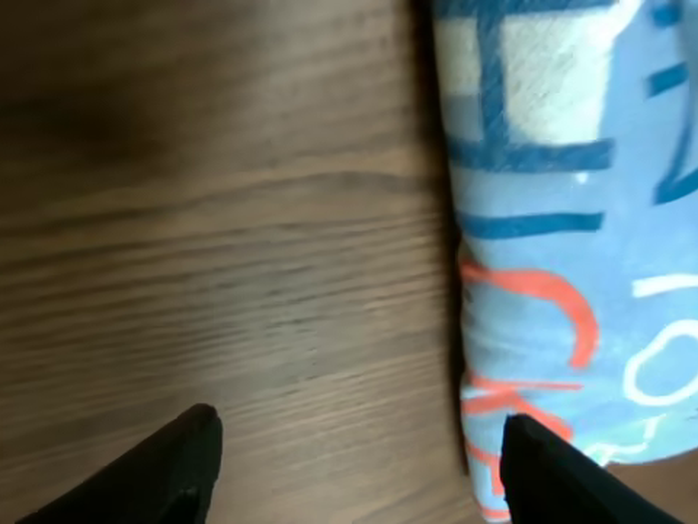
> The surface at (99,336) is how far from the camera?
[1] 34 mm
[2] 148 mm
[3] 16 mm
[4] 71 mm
[2] 148 mm
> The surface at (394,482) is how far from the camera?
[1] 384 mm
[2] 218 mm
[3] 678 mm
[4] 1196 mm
[2] 218 mm
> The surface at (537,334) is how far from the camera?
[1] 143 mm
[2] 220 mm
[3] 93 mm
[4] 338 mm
[1] 143 mm
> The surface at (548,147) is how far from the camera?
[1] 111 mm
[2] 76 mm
[1] 111 mm
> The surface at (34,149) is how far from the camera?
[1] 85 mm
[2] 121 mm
[2] 121 mm
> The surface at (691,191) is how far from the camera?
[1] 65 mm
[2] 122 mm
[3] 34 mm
[2] 122 mm
